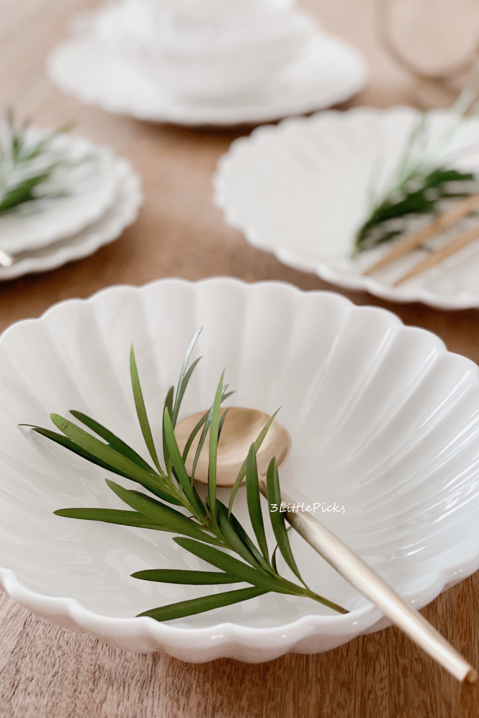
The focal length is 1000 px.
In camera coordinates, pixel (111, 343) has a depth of 46.3 cm.
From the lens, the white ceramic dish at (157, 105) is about 76.9 cm away.
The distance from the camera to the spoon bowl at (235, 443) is 43.1 cm.
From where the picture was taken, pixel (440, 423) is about 41.5 cm away.
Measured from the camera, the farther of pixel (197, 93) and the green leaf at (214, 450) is pixel (197, 93).
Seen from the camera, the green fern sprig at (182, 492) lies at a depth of 38.9 cm.
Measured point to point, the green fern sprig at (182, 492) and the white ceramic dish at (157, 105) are 45.5 cm apart.
